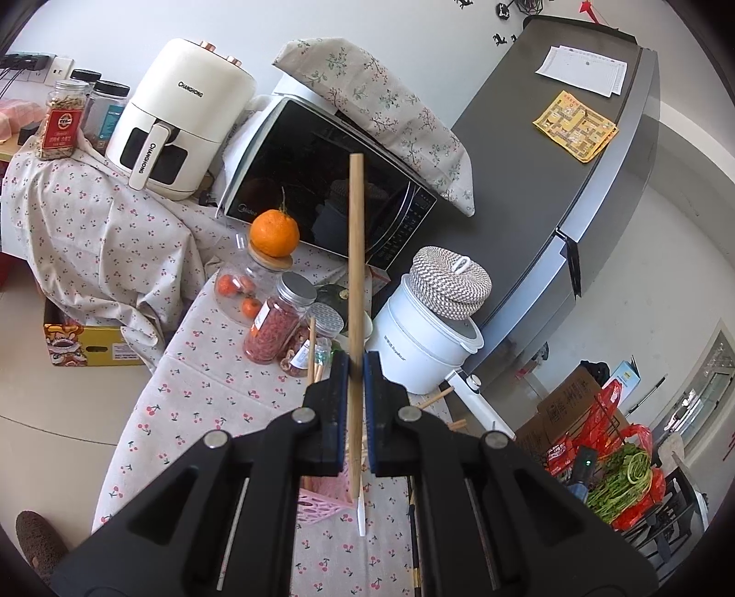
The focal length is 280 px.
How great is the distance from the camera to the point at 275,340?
0.394 m

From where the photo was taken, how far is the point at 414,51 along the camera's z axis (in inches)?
25.70

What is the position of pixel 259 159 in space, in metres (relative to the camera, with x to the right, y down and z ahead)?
(-0.164, -0.221, 0.430)

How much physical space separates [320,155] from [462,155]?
353 millimetres

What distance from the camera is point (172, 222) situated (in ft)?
1.404

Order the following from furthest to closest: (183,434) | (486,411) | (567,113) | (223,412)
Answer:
1. (567,113)
2. (486,411)
3. (223,412)
4. (183,434)

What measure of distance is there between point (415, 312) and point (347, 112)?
38.2cm

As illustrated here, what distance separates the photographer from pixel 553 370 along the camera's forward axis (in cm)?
221.9

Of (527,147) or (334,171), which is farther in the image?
(527,147)

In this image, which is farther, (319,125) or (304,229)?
(304,229)

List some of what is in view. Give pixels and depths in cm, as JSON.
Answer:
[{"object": "pink utensil basket", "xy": [317, 508], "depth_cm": 21.1}, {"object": "wooden-handled utensil", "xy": [355, 257], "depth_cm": 12.4}]

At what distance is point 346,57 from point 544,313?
891 mm

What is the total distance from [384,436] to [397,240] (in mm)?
659

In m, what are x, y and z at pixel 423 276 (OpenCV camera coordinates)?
(0.121, -0.022, 0.491)

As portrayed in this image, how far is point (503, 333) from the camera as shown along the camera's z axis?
0.654m

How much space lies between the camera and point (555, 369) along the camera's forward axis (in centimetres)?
220.6

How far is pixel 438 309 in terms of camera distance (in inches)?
19.75

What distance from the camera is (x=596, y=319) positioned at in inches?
77.85
